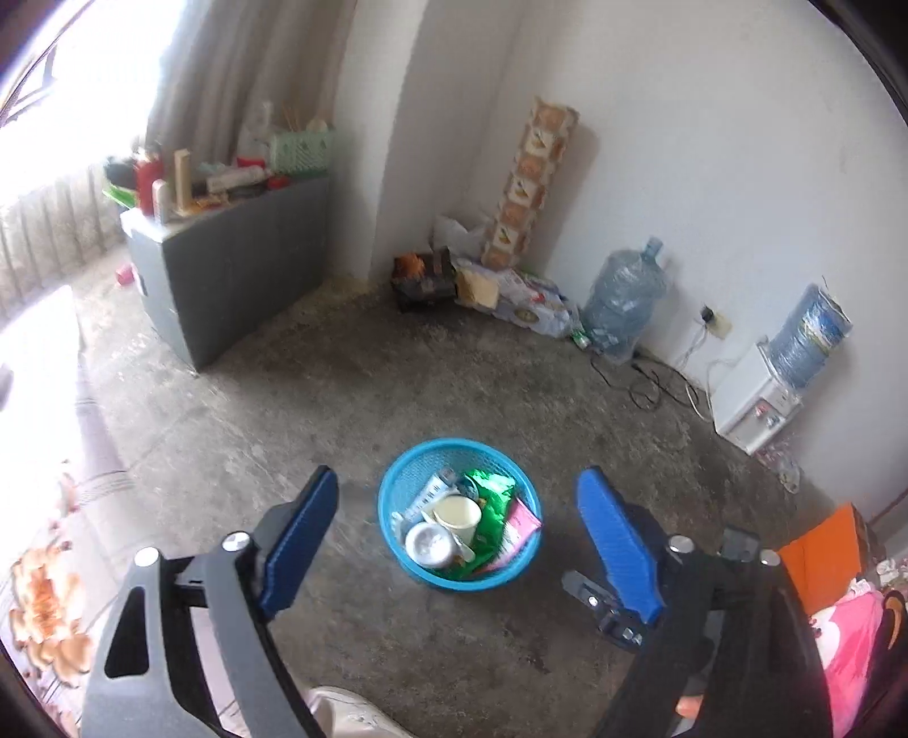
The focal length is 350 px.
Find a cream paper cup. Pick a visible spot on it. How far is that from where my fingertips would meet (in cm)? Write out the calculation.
Where the fingertips would meet: pixel (454, 473), depth ~ 13.1 cm
Cream paper cup: pixel (458, 515), depth ~ 50.4 cm
Ahead = object depth - fingertip depth = 50.4 - 13.1 = 37.3 cm
Right of the fingertips ~ 0.7 cm
Down from the fingertips ~ 16.7 cm
Straight-line distance = sqrt(ahead**2 + right**2 + down**2) = sqrt(37.3**2 + 0.7**2 + 16.7**2) = 40.9 cm
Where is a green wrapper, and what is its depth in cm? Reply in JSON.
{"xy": [492, 503], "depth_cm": 55.2}
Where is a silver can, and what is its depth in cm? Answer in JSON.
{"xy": [430, 544], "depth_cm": 42.0}
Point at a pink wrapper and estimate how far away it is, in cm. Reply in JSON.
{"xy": [520, 525], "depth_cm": 51.7}
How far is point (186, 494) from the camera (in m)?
0.56
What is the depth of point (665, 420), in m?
1.11
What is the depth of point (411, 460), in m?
0.55
